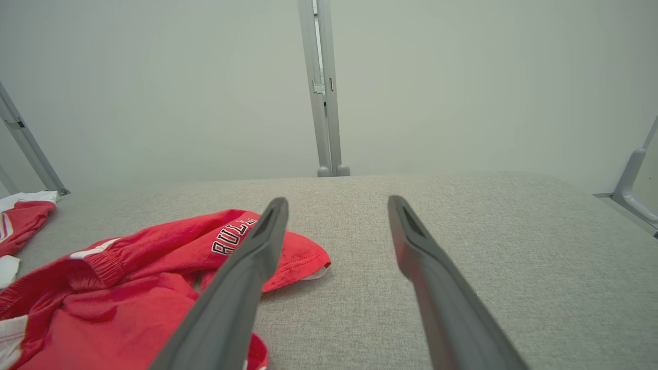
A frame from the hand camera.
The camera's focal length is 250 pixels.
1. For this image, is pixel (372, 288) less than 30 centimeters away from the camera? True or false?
True
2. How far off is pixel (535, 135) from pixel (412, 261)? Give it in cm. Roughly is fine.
I get 83 centimeters.
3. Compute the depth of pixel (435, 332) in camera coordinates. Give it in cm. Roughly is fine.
That's 6 centimeters.
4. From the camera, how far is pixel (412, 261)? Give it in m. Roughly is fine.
0.08 meters from the camera.
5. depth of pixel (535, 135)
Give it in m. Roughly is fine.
Roughly 0.69 meters.
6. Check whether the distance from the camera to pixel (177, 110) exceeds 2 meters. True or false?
False
